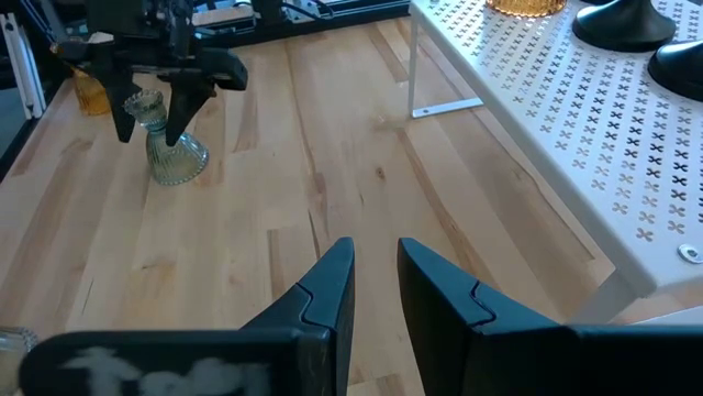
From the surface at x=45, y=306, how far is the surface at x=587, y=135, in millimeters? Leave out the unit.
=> 451
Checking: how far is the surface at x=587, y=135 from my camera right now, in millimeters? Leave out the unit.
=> 210
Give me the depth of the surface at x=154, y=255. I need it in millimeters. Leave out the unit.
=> 346
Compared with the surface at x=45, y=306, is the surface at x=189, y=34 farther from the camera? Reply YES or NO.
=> YES.
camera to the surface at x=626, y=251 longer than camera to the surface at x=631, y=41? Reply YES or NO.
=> NO.
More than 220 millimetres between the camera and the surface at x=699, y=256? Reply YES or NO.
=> NO.
